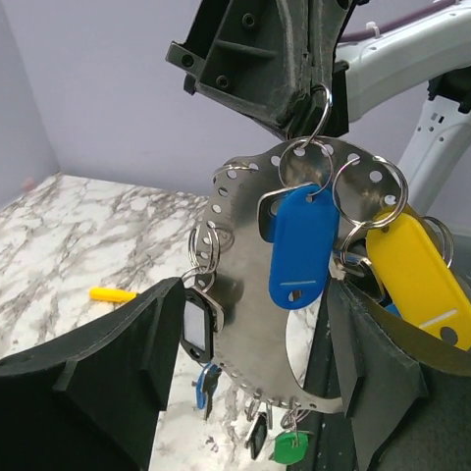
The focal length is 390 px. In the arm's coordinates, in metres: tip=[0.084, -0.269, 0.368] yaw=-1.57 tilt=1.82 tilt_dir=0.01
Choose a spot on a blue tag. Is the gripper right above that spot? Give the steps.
Blue tag: at (305, 231)
Where the gripper would land: (256, 332)
Gap right in the image ~ 0.017 m
Gap up in the image ~ -0.004 m
Image right, in the arm's axes = (cos(yaw), sin(yaw)) = (cos(-1.57), sin(-1.57)) = (0.001, -1.000)
Image up, in the arm's axes = (-sin(yaw), cos(yaw)) = (1.000, 0.001)
Move = gap right * image right + gap up * image up = 0.017 * (0.001, -1.000) + (-0.004) * (1.000, 0.001) = (-0.004, -0.017) m
New position = tip + move = (0.084, -0.269) + (-0.004, -0.017) = (0.080, -0.286) m
Distance to move = sqrt((-0.004)**2 + (-0.017)**2) = 0.017 m
Lined up (within 0.02 m)? 0.017 < 0.02, so yes
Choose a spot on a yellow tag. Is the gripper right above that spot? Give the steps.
Yellow tag: at (423, 288)
Where the gripper would land: (256, 332)
Gap right in the image ~ 0.053 m
Gap up in the image ~ -0.023 m (measured parallel to the ground, though from here the point appears above the landing spot)
Image right, in the arm's axes = (cos(yaw), sin(yaw)) = (cos(-1.57), sin(-1.57)) = (0.001, -1.000)
Image up, in the arm's axes = (-sin(yaw), cos(yaw)) = (1.000, 0.001)
Move = gap right * image right + gap up * image up = 0.053 * (0.001, -1.000) + (-0.023) * (1.000, 0.001) = (-0.023, -0.053) m
New position = tip + move = (0.084, -0.269) + (-0.023, -0.053) = (0.061, -0.322) m
Distance to move = sqrt((-0.023)**2 + (-0.053)**2) = 0.058 m
Lined up (within 0.02 m)? 0.058 >= 0.02, so no
